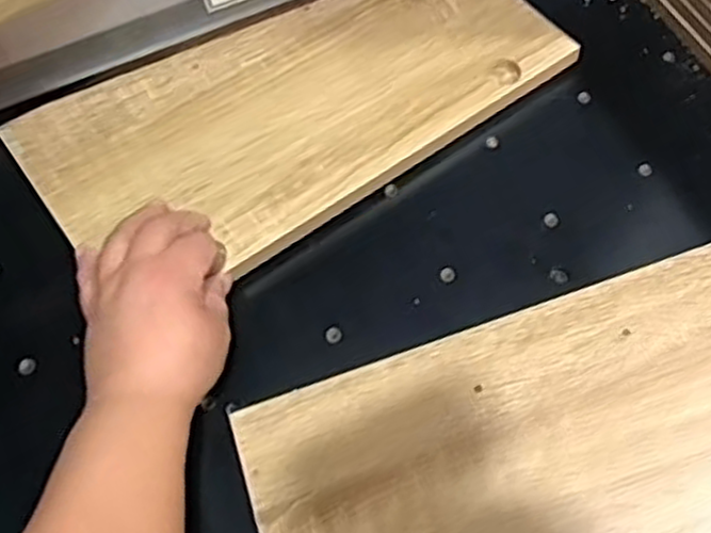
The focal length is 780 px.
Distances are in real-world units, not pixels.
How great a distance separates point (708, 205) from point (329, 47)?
0.972 feet

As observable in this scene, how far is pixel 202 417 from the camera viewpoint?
0.48 meters

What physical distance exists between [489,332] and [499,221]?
10.1 centimetres

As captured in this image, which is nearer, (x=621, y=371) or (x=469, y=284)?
(x=621, y=371)

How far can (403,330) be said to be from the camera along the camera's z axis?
1.625ft

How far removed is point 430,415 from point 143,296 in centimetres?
16.7

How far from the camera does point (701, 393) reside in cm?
42.8

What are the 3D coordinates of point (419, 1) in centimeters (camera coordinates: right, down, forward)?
(5.2, -20.4, 59.4)

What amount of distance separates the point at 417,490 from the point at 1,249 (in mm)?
319

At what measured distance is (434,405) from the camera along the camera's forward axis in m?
0.44

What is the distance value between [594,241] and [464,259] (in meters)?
0.09

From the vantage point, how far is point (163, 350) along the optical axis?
16.69 inches

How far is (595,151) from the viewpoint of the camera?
0.54m

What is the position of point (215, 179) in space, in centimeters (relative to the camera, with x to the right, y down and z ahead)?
(-8.8, -5.9, 53.9)

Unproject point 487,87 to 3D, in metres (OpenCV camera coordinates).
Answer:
(0.098, -0.129, 0.551)

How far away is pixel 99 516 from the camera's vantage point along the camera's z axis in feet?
1.20

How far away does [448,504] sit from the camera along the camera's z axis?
0.42 meters

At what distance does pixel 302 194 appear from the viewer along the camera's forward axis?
1.721ft

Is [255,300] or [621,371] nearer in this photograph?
[621,371]

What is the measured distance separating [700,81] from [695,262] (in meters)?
0.18
